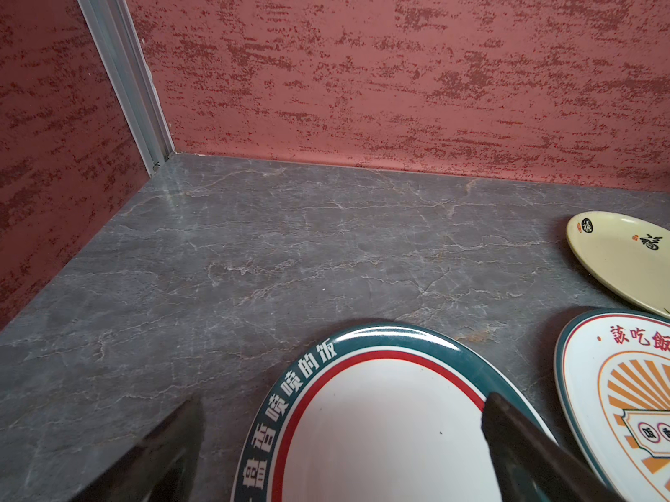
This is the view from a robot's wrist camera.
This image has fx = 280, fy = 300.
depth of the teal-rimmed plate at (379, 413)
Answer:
18.2 cm
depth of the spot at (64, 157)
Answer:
31.3 cm
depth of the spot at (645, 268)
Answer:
28.9 cm
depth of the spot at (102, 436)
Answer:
17.4 cm
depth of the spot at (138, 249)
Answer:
28.3 cm
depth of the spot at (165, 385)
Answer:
19.6 cm
